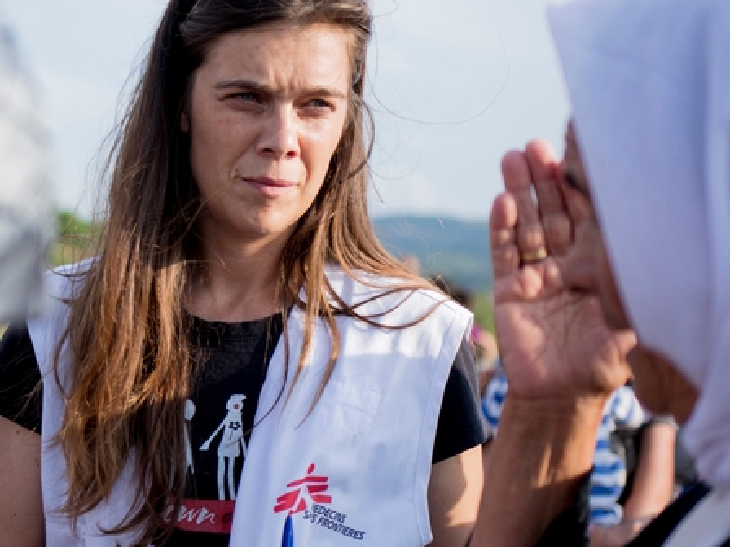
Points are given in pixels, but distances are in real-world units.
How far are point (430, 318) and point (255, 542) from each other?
738 mm

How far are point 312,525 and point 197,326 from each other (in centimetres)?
60

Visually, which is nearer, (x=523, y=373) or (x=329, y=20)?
(x=523, y=373)

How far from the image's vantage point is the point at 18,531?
101 inches

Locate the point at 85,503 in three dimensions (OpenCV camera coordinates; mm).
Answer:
(-657, 545, 2457)

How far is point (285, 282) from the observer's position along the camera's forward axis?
2804mm

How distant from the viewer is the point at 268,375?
2.61 m

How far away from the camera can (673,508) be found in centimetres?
185

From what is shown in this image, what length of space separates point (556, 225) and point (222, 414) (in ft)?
2.98

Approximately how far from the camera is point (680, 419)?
1.87 m

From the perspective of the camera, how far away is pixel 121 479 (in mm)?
2480

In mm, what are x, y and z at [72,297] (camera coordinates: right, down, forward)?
(-772, 61, 2771)

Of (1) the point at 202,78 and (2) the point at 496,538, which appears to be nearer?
(2) the point at 496,538

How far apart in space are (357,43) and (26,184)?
207 cm

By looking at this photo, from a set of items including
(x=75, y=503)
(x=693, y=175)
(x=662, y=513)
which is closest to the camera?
(x=693, y=175)

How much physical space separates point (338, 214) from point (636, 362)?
122 cm

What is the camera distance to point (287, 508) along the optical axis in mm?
2434

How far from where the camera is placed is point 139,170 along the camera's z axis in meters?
2.90

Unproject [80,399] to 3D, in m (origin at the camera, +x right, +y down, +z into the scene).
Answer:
(-0.68, 0.30, 2.52)

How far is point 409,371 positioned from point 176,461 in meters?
0.61

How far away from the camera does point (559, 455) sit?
2.06 m

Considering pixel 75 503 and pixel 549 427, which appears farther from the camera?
pixel 75 503

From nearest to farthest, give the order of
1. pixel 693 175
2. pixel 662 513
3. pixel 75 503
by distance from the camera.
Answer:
pixel 693 175 < pixel 662 513 < pixel 75 503
